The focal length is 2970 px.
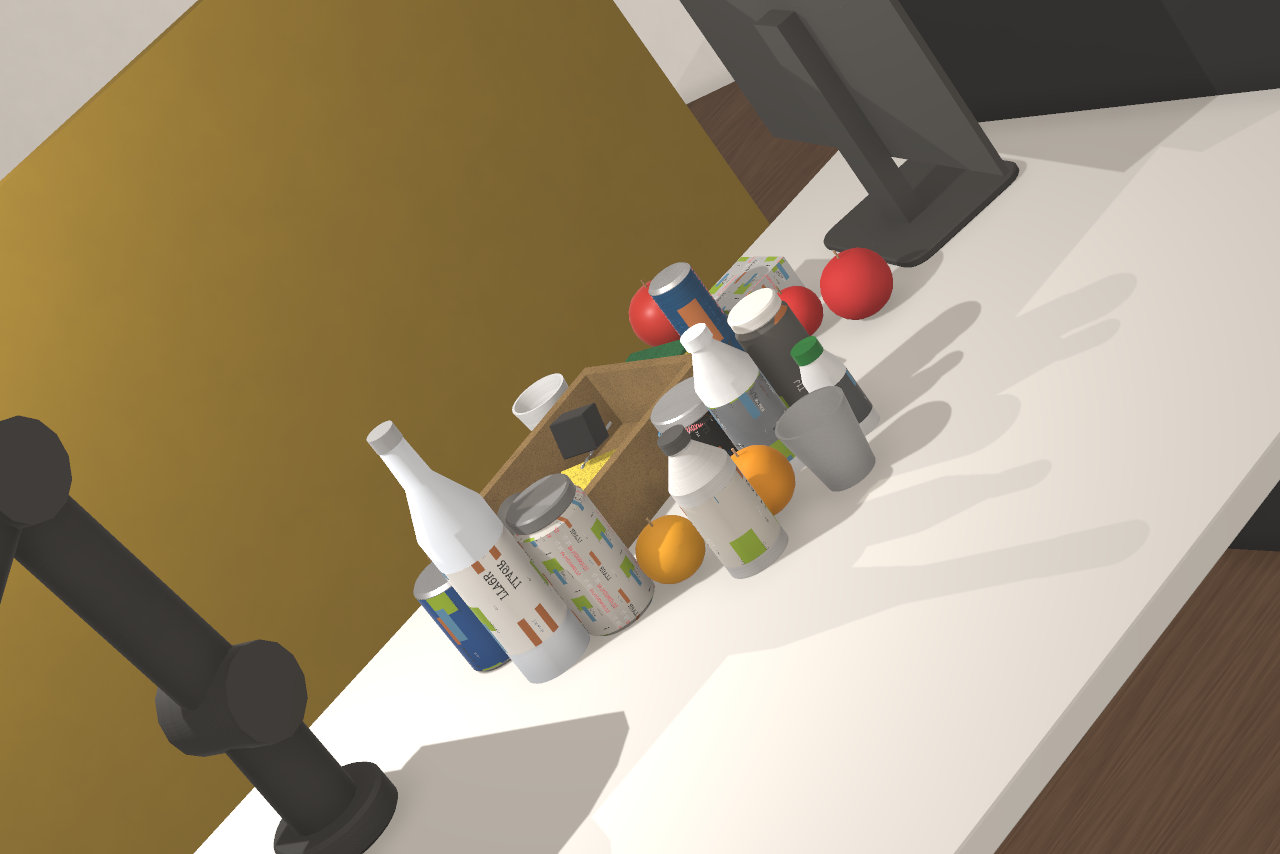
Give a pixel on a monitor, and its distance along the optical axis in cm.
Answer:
(864, 111), 317.1 cm

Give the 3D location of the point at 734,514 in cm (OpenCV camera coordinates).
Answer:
(8.9, 8.2, 279.3)

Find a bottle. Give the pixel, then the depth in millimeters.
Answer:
(721,504), 2787 millimeters

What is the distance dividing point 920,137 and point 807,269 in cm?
27.0

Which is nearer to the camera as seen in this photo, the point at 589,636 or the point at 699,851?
the point at 699,851

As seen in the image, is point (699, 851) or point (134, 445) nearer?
point (699, 851)

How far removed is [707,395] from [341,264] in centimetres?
74.1

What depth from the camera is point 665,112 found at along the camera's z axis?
375.5 cm

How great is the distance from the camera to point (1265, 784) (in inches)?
128.01

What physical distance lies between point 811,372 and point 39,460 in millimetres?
746

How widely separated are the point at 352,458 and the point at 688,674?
2.858ft

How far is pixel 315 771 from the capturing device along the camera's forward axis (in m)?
2.84

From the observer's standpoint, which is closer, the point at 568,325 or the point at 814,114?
the point at 814,114

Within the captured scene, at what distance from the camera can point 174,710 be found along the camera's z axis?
9.219ft

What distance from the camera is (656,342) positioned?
3333 millimetres

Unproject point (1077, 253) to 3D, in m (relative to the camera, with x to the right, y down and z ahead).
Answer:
(0.435, -0.173, 2.954)

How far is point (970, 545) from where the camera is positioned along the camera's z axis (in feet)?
8.63

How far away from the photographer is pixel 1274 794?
10.593ft

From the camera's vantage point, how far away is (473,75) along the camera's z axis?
3594 millimetres
